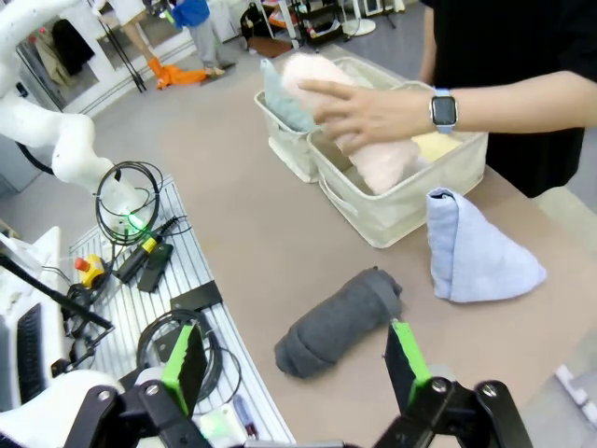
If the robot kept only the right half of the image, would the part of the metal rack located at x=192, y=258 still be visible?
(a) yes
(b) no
(b)

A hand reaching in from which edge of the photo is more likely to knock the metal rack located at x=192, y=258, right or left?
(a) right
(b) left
(b)

